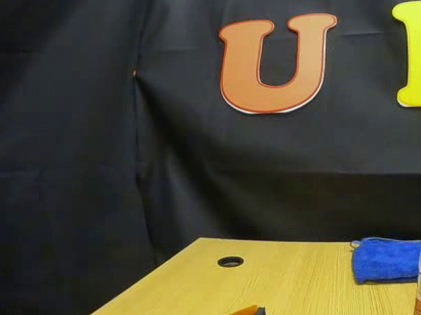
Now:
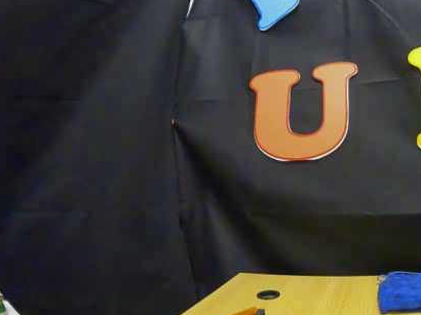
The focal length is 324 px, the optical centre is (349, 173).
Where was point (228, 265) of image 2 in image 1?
[187, 228]
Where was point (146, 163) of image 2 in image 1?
[103, 118]
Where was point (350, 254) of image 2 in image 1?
[319, 217]
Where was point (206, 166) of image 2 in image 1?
[167, 122]
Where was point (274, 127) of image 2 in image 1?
[243, 78]
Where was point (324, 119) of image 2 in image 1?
[298, 70]
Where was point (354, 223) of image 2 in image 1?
[325, 184]
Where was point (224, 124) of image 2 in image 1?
[189, 75]
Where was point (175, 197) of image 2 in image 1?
[132, 155]
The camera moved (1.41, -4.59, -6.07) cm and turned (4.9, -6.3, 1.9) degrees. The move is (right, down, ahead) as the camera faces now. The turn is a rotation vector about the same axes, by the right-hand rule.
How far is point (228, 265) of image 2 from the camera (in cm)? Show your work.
Match in image 1: (187, 228)
Lens distortion: too large to triangulate
Depth ≈ 82.1 cm
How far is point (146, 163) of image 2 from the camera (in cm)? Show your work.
Match in image 1: (103, 118)
Lens distortion: too large to triangulate
Depth ≈ 71.2 cm
